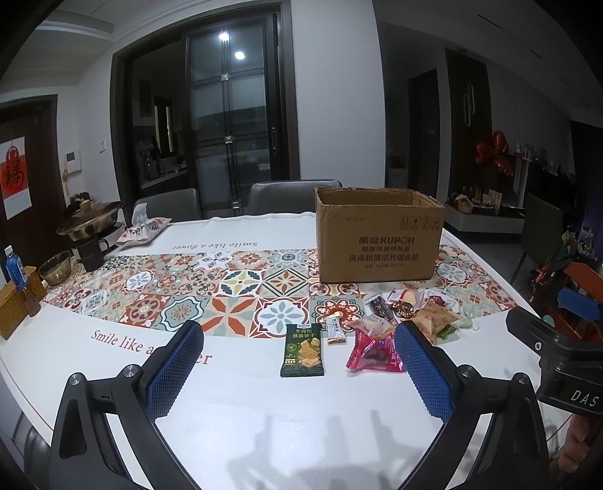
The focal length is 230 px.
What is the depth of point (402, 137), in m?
3.146
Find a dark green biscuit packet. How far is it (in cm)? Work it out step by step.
Location: (302, 342)
Endpoints: (284, 350), (320, 349)
Size in pixels = sqrt((320 - 284)**2 + (350 - 349)**2) = 36 px
Physical size ~ 4.6 cm
Depth = focal length * physical size / size in pixels = 230 * 4.6 / 36 = 29.4 cm
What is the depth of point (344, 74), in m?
1.152
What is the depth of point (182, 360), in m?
0.080
